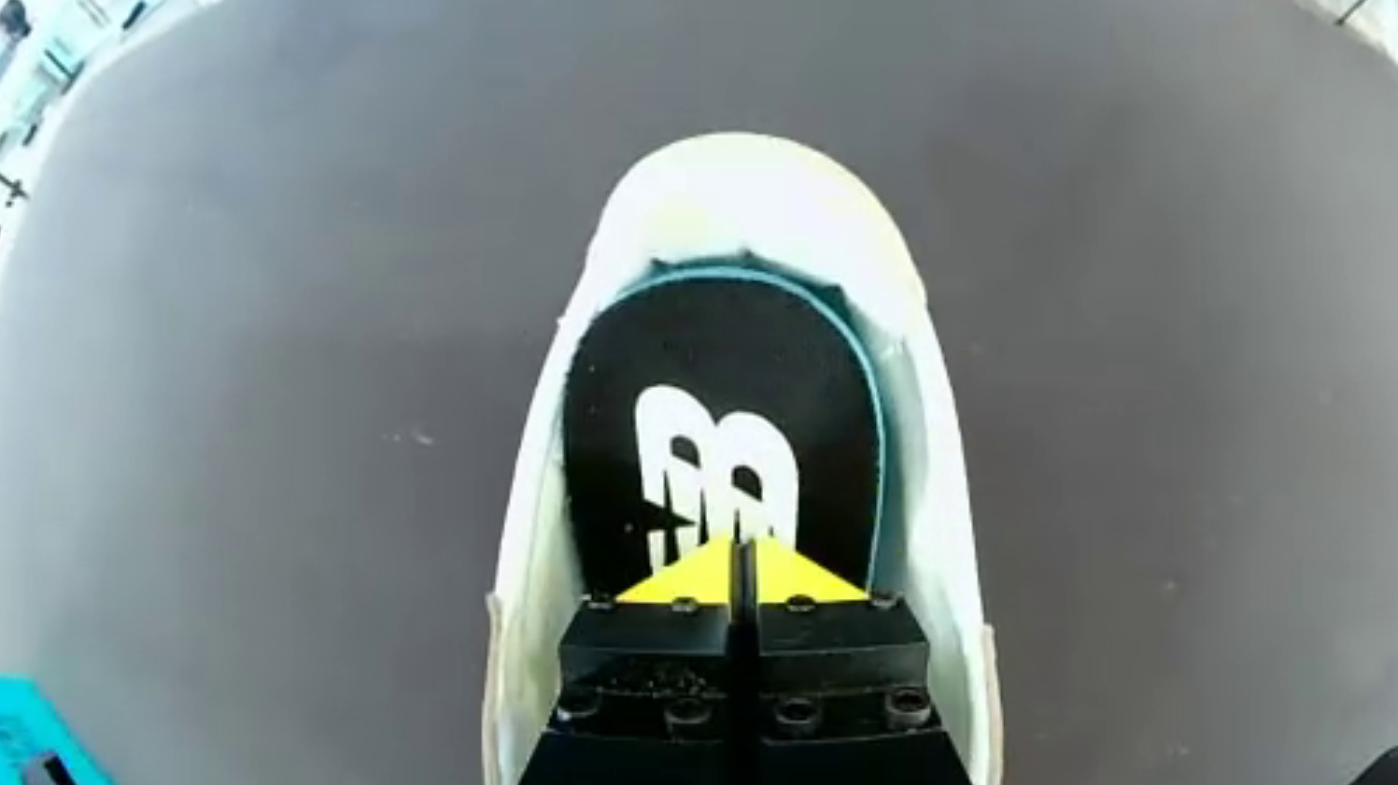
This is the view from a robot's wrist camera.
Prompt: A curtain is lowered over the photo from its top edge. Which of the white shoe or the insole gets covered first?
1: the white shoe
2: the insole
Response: 1

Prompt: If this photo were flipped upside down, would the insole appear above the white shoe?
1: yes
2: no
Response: 1

